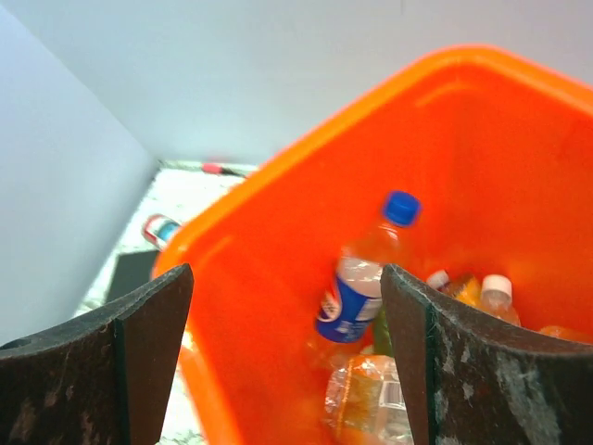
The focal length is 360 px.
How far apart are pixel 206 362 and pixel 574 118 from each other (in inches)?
10.64

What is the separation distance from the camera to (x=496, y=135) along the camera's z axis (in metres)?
0.286

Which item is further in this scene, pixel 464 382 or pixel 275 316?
pixel 275 316

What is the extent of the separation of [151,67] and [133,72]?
5.4cm

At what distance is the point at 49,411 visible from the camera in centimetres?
6.5

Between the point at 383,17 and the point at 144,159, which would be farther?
the point at 144,159

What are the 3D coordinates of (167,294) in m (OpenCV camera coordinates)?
(-0.044, 0.023, 0.121)

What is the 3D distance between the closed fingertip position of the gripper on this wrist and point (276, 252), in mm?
155

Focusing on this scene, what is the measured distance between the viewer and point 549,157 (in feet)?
0.841

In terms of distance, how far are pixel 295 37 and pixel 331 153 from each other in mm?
302

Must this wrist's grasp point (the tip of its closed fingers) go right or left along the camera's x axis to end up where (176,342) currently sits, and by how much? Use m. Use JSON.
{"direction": "left", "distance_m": 0.038}

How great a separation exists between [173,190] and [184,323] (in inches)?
30.43

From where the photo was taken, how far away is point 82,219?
0.794m

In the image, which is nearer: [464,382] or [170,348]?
[464,382]

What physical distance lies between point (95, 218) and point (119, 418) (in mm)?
847

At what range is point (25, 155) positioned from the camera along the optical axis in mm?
674

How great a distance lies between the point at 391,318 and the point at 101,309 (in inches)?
3.67

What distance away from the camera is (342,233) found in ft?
1.088

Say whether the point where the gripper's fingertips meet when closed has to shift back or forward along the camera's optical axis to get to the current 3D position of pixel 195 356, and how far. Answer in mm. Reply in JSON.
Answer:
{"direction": "forward", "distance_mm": 62}

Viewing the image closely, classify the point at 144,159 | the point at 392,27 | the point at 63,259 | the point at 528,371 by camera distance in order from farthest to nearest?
the point at 144,159 → the point at 63,259 → the point at 392,27 → the point at 528,371

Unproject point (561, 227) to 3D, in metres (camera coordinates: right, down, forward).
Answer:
(0.210, 0.002, 0.287)

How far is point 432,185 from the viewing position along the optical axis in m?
0.352

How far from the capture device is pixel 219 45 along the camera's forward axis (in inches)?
21.58

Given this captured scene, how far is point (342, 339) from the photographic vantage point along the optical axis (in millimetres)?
358

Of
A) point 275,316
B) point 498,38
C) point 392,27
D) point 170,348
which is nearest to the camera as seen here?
point 170,348

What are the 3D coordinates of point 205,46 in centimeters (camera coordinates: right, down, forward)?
(-14.6, -27.7, 55.9)

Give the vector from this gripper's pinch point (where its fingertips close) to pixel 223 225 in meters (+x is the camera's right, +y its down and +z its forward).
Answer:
(-0.048, -0.019, 0.110)
